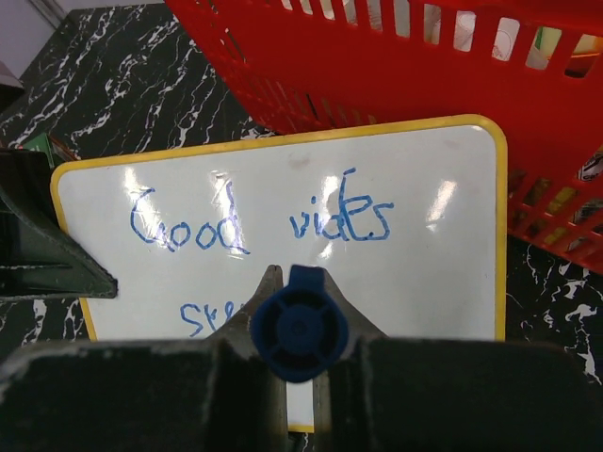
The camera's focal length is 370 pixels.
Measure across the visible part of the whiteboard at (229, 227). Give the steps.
True size ~ 29.6 cm
Edge pixels: (63, 228), (505, 227)
Apparent size = sqrt((505 - 63)**2 + (228 - 227)**2) = 442 px
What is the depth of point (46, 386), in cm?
3.2
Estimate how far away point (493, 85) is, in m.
0.180
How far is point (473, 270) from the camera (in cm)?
21.7
